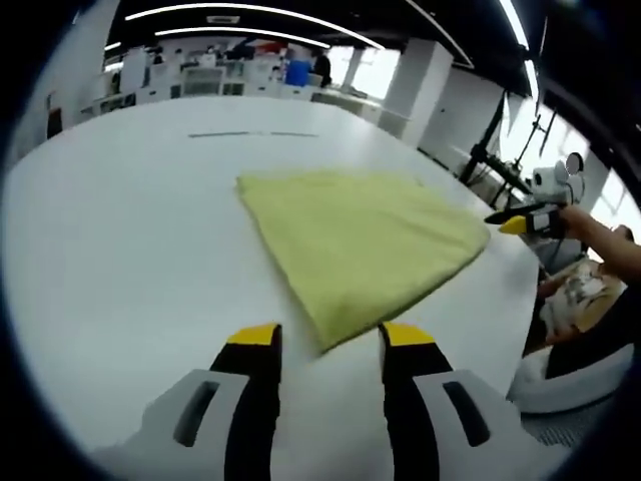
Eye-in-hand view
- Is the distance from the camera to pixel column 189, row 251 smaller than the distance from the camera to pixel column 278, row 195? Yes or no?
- Yes.
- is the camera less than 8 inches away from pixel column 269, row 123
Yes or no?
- No.
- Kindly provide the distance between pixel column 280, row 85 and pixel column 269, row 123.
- Roughly 77.6 inches.
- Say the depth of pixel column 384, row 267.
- Roughly 7.8 inches.
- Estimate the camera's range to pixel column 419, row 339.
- Roughly 3.5 inches.
